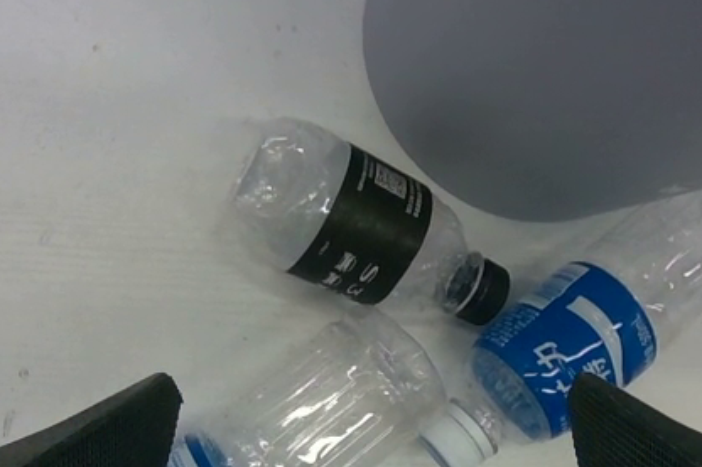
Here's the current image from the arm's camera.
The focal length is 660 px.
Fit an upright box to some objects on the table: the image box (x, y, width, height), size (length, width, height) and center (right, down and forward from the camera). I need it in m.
clear bottle black label: [289, 147, 145, 158]; [0.057, 0.042, 0.065]; [0.004, 0.004, 0.301] m

